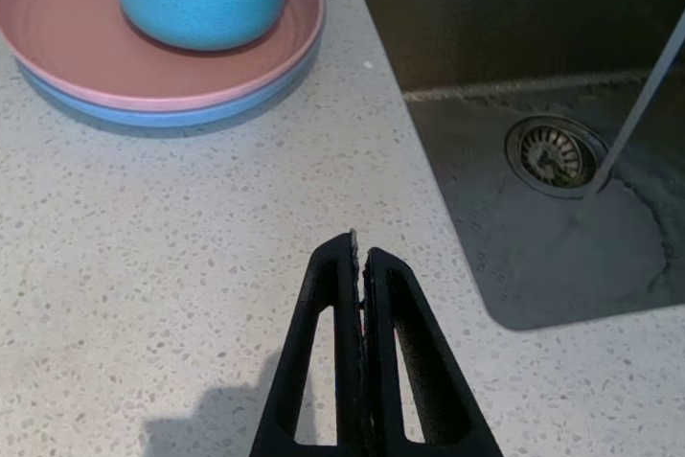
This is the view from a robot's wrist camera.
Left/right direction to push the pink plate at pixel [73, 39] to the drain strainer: right.
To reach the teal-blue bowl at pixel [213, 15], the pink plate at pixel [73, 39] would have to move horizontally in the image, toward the right.
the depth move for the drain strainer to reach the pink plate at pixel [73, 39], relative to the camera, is closer
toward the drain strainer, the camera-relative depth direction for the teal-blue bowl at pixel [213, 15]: farther
